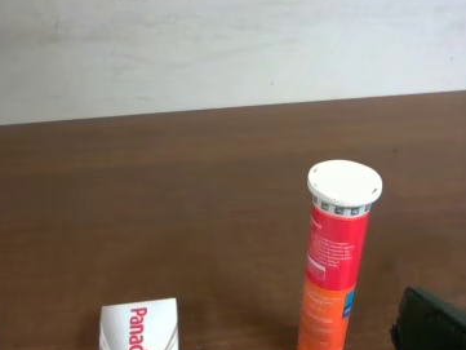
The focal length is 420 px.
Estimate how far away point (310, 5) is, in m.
0.565
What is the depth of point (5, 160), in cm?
52.6
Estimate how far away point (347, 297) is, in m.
0.227
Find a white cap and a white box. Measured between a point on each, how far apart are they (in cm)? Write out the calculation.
White cap: pixel (344, 182), depth ≈ 20.0 cm
White box: pixel (137, 328), depth ≈ 25.9 cm
Difference across the image ≈ 14.2 cm
Depth difference = 25.9 − 20.0 = 5.9 cm
Distance = √(difference across the image² + depth difference²) = √(14.2² + 5.9²) = 15.4 cm
